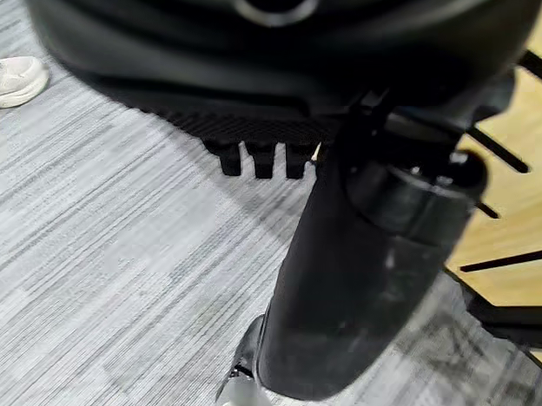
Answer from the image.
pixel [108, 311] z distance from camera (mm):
575
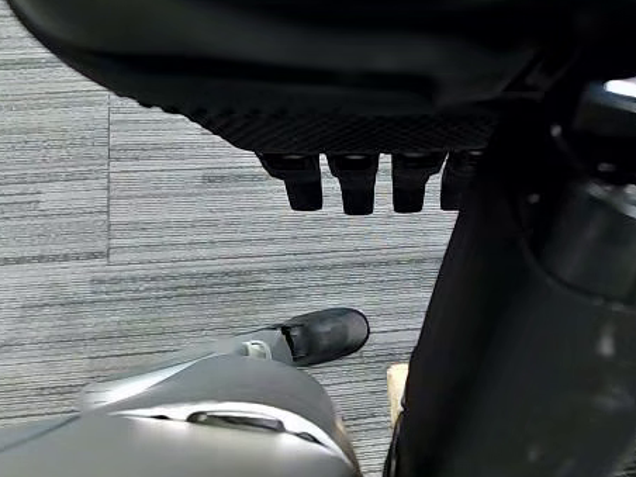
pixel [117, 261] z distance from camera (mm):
631
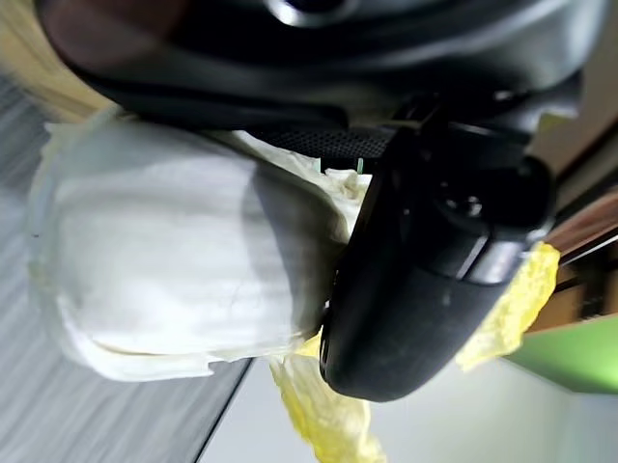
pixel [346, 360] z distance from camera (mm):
76
